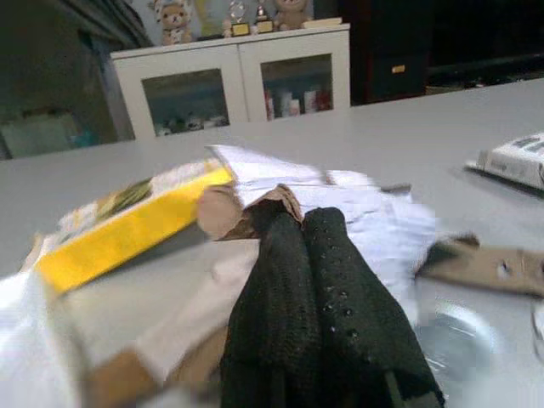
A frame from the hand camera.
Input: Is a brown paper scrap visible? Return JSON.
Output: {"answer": true}
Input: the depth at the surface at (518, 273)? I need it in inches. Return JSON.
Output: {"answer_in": 8.8}
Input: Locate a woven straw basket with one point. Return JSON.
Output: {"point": null}
